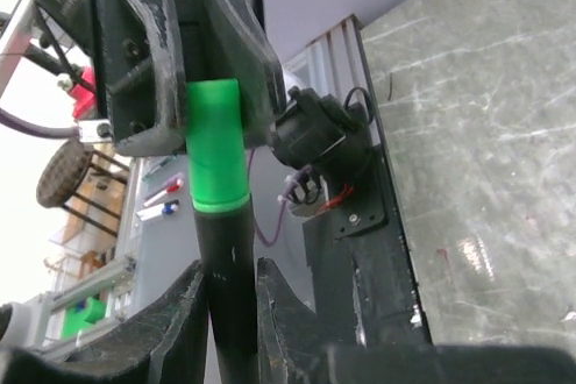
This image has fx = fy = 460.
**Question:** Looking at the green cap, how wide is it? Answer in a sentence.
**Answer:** The physical width of the green cap comes out to 1.3 cm.

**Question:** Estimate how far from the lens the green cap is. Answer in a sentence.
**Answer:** The camera sees the green cap at a depth of 10.8 cm.

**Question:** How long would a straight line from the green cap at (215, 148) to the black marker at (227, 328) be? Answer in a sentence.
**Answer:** The straight-line distance between the green cap and the black marker is 5.1 cm.

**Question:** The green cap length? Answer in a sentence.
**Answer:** The object referred to as the green cap is roughly 3.2 cm long.

